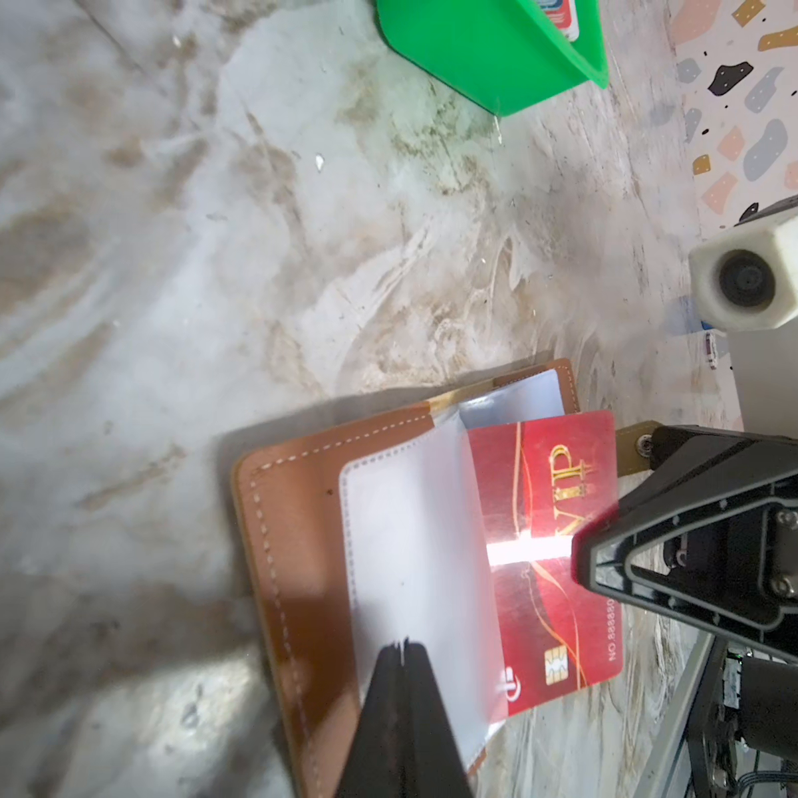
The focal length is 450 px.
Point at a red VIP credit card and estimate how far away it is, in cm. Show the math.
Location: (544, 463)
Endpoints: (540, 420), (579, 688)
Span in the image = sqrt((579 - 540)^2 + (688 - 420)^2) = 271 px
Real span: about 8.5 cm
Distance = focal length * real span / span in the image = 450 * 8.5 / 271 = 14.1 cm
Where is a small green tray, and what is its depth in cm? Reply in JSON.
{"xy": [491, 45], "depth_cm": 14.3}
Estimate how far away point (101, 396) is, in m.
0.08
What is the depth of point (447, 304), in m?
0.15
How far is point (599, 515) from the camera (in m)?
0.14
